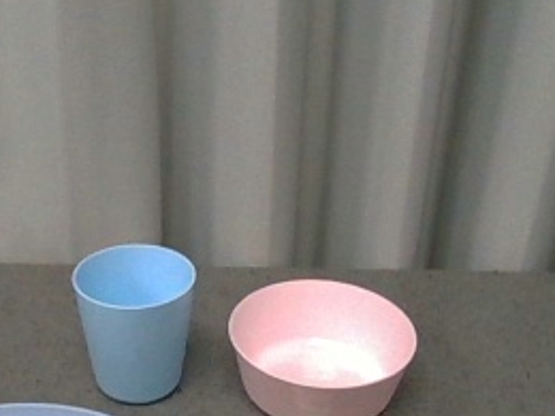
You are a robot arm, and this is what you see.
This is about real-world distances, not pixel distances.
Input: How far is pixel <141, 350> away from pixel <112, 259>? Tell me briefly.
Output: roughly 0.071 m
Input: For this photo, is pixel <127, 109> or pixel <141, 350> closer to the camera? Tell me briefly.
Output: Pixel <141, 350>, it seems.
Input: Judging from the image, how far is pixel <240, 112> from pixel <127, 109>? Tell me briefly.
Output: Roughly 0.087 m in a straight line.
